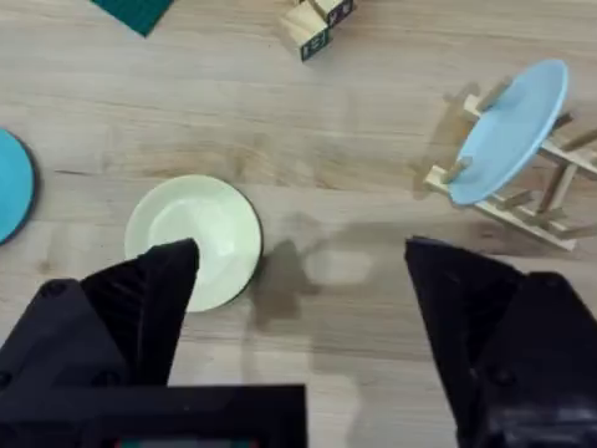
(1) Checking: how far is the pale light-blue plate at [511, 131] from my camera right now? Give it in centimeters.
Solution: 31.0 cm
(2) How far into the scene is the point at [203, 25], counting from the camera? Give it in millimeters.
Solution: 409 mm
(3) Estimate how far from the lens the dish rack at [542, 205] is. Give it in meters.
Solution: 0.378 m
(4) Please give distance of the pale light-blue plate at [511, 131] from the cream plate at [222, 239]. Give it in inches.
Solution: 9.3 in
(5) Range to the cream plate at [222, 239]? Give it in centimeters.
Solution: 38.5 cm
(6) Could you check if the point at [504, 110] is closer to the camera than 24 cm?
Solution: No
